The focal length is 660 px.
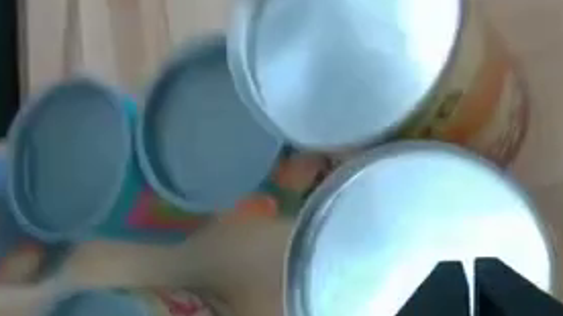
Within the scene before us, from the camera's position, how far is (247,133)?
0.777 feet

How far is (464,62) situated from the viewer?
16.7cm

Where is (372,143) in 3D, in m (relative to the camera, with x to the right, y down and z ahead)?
(0.023, -0.004, 0.166)

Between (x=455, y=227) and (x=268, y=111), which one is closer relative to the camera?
(x=455, y=227)

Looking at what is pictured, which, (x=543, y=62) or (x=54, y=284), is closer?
(x=543, y=62)

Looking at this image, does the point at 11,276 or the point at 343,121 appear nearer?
the point at 343,121

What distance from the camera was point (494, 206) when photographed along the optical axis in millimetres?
146

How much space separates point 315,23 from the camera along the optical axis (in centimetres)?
18.0

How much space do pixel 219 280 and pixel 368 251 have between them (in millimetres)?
148

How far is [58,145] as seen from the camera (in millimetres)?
284

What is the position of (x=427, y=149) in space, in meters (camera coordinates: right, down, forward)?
(0.036, -0.002, 0.157)

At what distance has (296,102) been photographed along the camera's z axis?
6.94 inches

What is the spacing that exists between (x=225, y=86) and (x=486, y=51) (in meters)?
0.102

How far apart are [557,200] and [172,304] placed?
0.496ft

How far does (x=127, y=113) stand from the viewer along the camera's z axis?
0.261m

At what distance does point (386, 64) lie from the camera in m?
0.167

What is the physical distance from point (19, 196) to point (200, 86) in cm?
8.9
